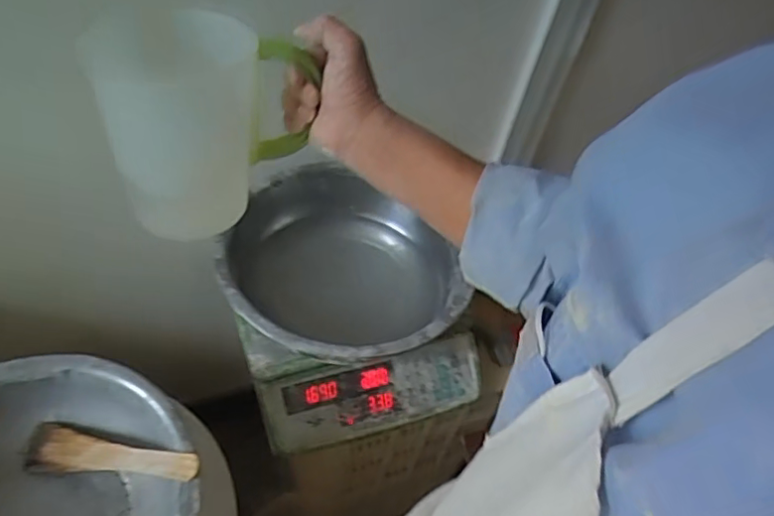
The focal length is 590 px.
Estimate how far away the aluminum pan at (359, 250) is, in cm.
78.9
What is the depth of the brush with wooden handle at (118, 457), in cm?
59.7
